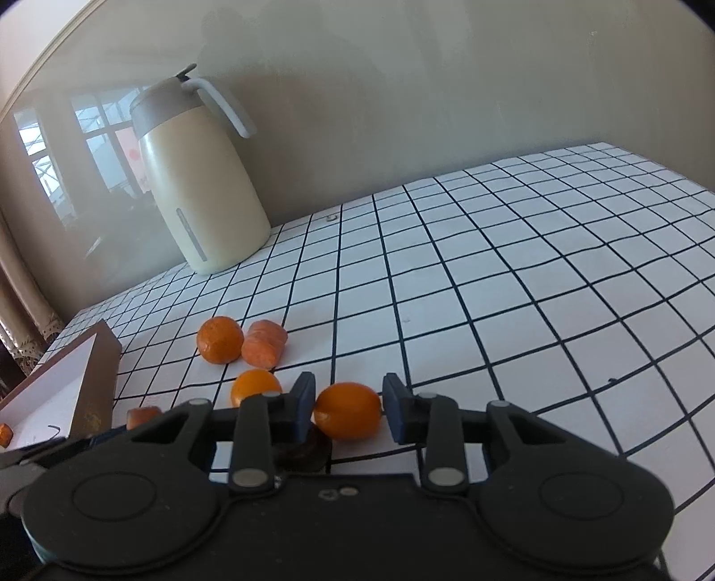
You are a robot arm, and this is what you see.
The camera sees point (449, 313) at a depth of 8.5 inches.
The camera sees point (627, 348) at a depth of 5.4 inches.
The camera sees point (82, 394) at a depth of 8.3 inches.
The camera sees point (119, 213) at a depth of 19.1 inches.
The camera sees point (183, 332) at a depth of 12.7 inches.
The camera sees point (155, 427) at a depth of 2.9 inches.
